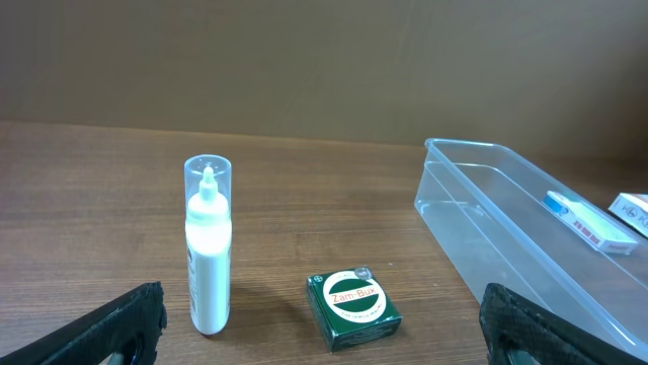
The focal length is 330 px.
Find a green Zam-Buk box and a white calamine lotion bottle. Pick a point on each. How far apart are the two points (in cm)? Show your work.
Green Zam-Buk box: pixel (358, 317), depth: about 26.8 cm
White calamine lotion bottle: pixel (208, 167), depth: about 21.2 cm
Difference in the image plane: about 15.8 cm
Depth difference = 26.8 - 21.2 = 5.6 cm
Distance = sqrt(difference in the image plane^2 + depth difference^2) = sqrt(15.8^2 + 5.6^2) = 16.8 cm
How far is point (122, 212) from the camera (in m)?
0.371
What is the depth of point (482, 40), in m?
0.594
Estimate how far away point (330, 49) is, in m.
0.556
